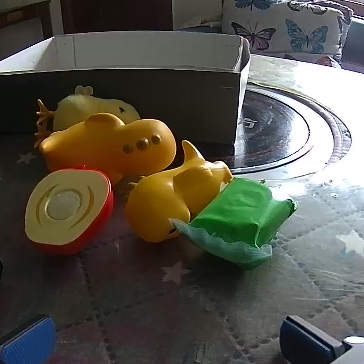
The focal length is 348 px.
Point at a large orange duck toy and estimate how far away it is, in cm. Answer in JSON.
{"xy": [107, 145], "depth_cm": 23.1}
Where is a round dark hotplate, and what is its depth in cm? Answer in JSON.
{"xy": [284, 131], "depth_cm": 33.7}
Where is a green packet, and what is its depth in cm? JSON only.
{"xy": [237, 224], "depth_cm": 17.7}
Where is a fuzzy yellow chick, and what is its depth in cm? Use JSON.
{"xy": [93, 105], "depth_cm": 26.7}
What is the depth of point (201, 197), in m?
0.204
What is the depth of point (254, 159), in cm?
29.3
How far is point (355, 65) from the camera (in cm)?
149.8
